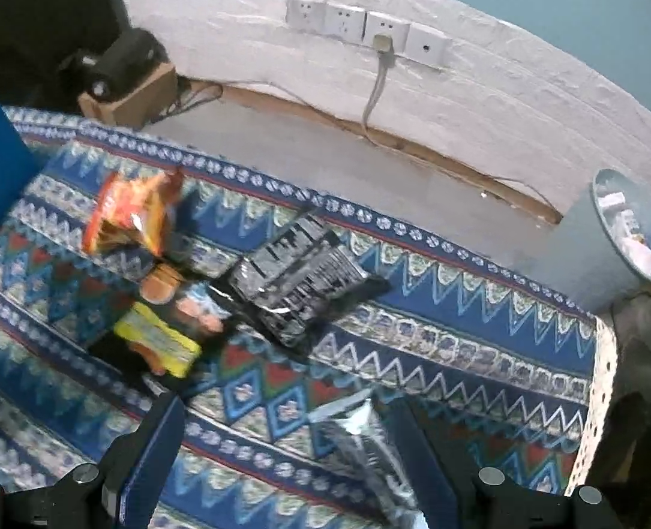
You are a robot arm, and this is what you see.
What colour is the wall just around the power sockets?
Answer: The wall around the sockets is white.
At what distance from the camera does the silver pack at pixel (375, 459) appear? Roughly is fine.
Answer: 22 cm
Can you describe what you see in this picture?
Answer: I see several shiny packets on a patterned, mostly blue cloth between dark gripper parts, with power sockets on a white wall and a grey bin holding some items in the background.
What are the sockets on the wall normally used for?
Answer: They are used to supply electricity to devices that are plugged in.
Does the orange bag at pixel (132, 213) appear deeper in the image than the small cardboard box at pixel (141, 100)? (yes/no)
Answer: no
